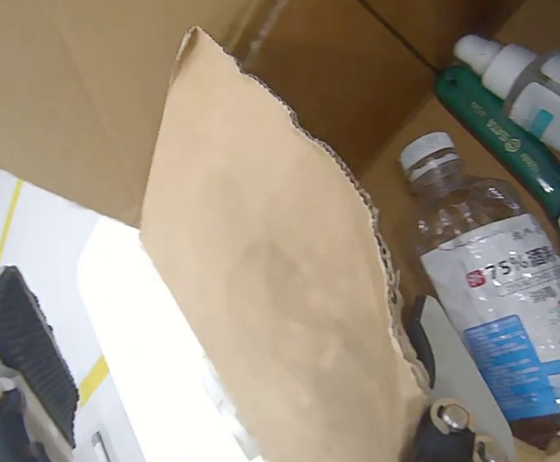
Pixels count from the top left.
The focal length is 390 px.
Operator: Depth reading at the spot at pixel (5, 161) in centimetres? Digits only.
Robot: 19.2
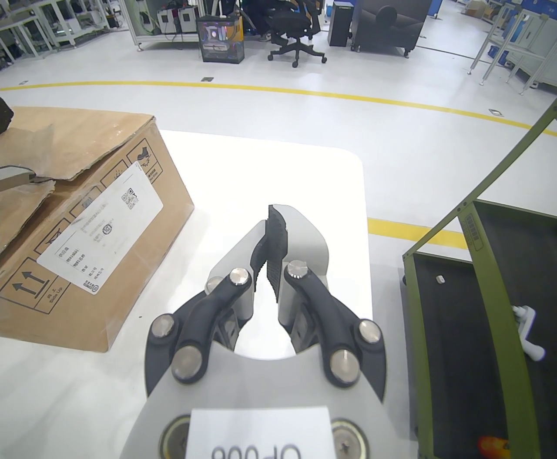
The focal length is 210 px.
Operator: Depth reading at the white label at (99, 226) in centimetres? Digits only.
Robot: 20.0
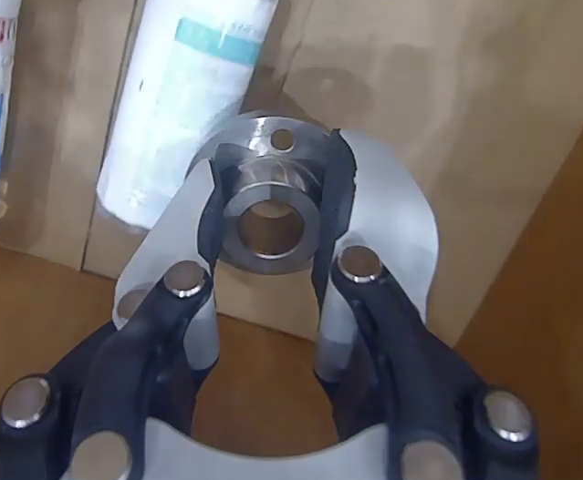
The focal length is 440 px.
Operator: Depth reading at the metal fitting at (263, 232) in centimetres? Digits only.
Robot: 12.4
